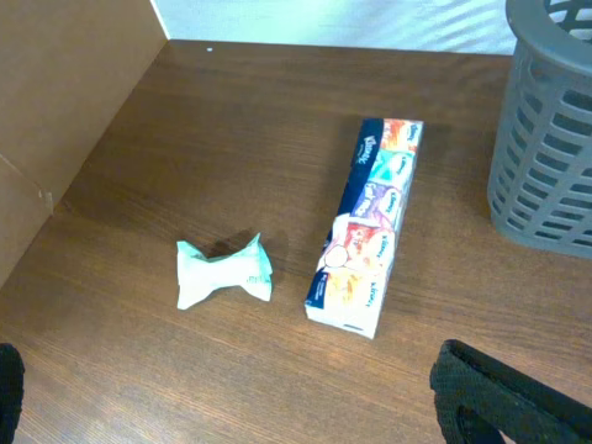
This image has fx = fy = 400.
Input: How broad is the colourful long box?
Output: about 6.8 centimetres
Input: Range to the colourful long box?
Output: about 40.6 centimetres
